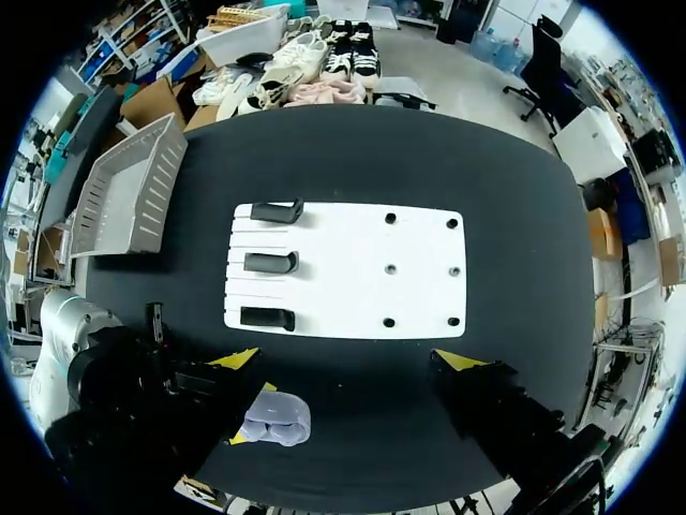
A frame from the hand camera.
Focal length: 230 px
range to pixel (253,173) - 28.4 centimeters.
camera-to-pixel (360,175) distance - 28.1 centimeters.
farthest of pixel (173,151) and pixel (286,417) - Pixel (173,151).
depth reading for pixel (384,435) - 23.8 centimeters.
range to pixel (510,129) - 117.7 centimeters.
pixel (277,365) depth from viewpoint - 25.1 centimeters.
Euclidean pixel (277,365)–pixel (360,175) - 26.5 centimeters.
